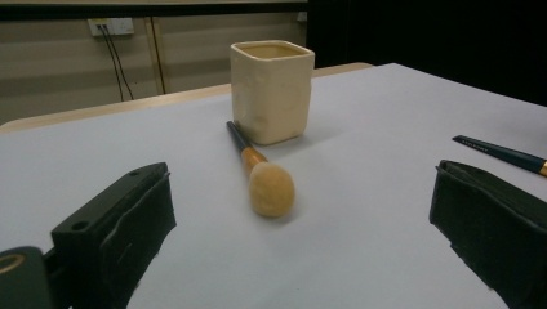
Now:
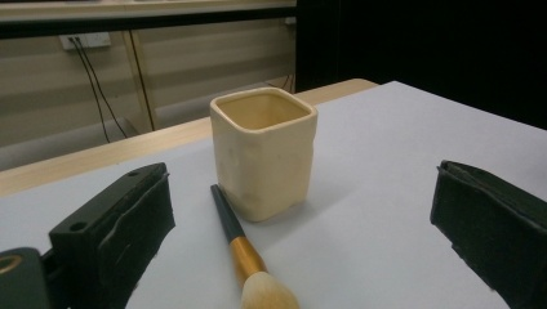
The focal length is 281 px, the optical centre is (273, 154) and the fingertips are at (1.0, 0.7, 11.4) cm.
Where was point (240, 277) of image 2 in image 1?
[248, 170]
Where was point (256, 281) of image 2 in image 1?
[260, 165]
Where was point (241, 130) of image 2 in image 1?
[254, 59]
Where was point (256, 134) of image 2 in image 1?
[265, 61]
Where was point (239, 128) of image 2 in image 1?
[252, 57]
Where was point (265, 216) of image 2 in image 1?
[270, 140]
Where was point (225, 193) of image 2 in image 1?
[238, 126]
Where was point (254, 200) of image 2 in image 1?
[263, 122]
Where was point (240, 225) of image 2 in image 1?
[250, 143]
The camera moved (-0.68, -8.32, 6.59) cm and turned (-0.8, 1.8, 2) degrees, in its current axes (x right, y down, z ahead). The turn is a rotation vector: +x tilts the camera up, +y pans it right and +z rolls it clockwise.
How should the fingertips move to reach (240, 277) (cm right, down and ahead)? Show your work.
In image 1: (248, 170)
Lens distortion: small
Corrected for the turn = (248, 170) rotated by (0.8, -1.8, -2) degrees = (240, 167)
Shift in y = 167 - 277 = -110 px
Pixels from centre = 167 - 154 = 13 px
Depth = (focal length × move down - pixels from centre × move ahead) / shift = (281 × (-8.32) - 13 × 6.59) / (-110) = (-2337.92 - 85.67) / (-110) = -2423.59 / (-110) = 22.0 cm
Right of the camera = (x - centre x) × depth / focal length = (240 - 273) × 22.0 / 281 = -2.6 cm
Down from the camera = (y - centre y) × depth / focal length = (277 - 154) × 22.0 / 281 = 9.6 cm
From the fingertips = (right, down, depth) - fingertips = (-2.6, 9.6, 22.0) - (1.0, 0.7, 11.4) = (-3.6, 8.9, 10.6) cm
Between the fingers? no
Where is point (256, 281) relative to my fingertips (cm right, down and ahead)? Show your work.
In image 1: (260, 165)
Lens distortion: small
Corrected for the turn = (260, 165) rotated by (0.8, -1.8, -2) degrees = (251, 162)
Shift in y = 162 - 281 = -119 px
Pixels from centre = 162 - 154 = 8 px
Depth = (focal length × move down - pixels from centre × move ahead) / shift = (281 × (-8.32) - 8 × 6.59) / (-119) = (-2337.92 - 52.72) / (-119) = -2390.64 / (-119) = 20.1 cm
Right of the camera = (x - centre x) × depth / focal length = (256 - 273) × 20.1 / 281 = -1.2 cm
Down from the camera = (y - centre y) × depth / focal length = (281 - 154) × 20.1 / 281 = 9.1 cm
From the fingertips = (right, down, depth) - fingertips = (-1.2, 9.1, 20.1) - (1.0, 0.7, 11.4) = (-2.2, 8.4, 8.7) cm
Between the fingers? no
